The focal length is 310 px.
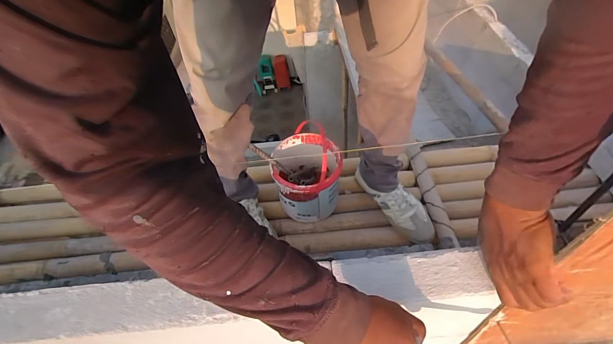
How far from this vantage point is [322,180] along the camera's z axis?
2.413ft

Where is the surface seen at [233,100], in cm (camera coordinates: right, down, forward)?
(-13.8, -13.4, 59.0)

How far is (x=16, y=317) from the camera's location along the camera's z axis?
448 mm

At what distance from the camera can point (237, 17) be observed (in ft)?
1.750

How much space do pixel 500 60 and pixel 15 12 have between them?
70.34 inches

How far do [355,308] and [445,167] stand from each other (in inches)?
33.17

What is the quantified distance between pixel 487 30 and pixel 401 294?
5.553 ft

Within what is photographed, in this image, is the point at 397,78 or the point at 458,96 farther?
the point at 458,96

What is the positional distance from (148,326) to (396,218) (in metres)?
0.622

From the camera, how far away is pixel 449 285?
429 mm

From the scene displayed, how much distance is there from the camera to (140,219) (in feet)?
0.758

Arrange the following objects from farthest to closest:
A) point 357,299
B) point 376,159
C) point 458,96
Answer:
point 458,96, point 376,159, point 357,299

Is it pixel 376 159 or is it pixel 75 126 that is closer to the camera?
pixel 75 126

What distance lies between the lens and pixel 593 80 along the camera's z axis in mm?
247

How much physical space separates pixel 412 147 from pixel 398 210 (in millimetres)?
269

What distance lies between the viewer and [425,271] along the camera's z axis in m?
0.444

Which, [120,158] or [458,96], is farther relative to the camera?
[458,96]

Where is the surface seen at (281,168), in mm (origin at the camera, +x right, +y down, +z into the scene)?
(-66, -10, 808)

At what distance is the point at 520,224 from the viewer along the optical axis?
351mm

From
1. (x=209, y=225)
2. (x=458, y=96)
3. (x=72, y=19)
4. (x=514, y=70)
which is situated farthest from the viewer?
(x=458, y=96)

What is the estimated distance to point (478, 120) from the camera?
189.8 centimetres

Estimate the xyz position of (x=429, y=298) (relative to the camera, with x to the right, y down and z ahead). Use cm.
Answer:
(16.6, 17.1, 42.4)

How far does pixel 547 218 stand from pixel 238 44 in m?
0.523
